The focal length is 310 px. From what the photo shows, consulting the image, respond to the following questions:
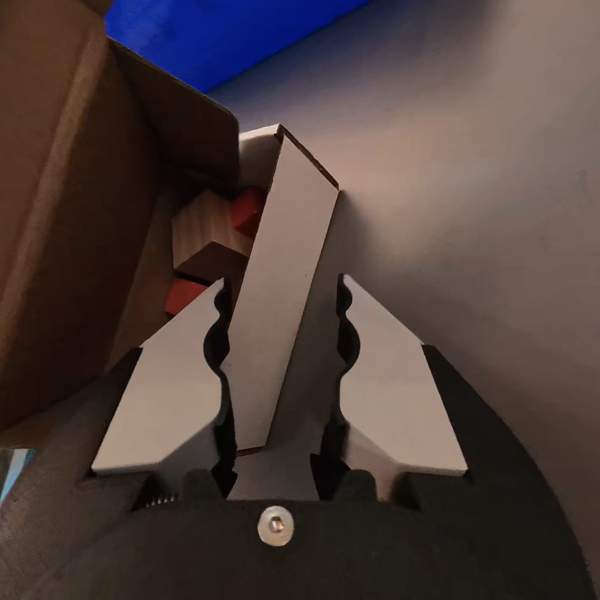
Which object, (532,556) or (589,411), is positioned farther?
(589,411)

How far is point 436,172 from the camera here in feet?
0.489

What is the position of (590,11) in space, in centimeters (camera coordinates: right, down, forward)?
(10.9, -10.9, 12.7)

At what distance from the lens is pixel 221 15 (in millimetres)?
222

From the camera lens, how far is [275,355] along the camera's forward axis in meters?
0.162

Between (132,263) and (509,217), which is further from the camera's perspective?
(132,263)

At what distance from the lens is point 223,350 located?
108 millimetres

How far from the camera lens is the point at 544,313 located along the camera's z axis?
0.113 meters

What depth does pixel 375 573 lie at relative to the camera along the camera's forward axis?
0.045 metres

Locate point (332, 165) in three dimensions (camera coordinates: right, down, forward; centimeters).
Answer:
(1.8, -7.9, 19.0)

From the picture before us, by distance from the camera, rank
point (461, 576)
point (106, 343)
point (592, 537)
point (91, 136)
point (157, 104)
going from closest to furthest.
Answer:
point (461, 576) → point (592, 537) → point (91, 136) → point (157, 104) → point (106, 343)

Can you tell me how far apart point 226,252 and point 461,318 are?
128 mm

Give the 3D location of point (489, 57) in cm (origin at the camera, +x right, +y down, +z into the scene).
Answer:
(8.4, -10.8, 14.7)

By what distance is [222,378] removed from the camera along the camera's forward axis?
8.2 centimetres

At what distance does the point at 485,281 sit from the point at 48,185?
0.160 m

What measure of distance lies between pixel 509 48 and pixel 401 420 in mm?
167

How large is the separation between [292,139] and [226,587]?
14.8cm

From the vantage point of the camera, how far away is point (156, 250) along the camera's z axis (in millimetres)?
200

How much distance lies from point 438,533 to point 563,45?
0.177 meters

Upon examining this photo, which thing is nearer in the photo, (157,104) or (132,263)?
(157,104)

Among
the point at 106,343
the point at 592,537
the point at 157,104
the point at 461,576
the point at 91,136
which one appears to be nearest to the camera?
the point at 461,576

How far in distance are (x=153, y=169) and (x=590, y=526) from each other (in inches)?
9.30

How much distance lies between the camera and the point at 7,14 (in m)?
0.087
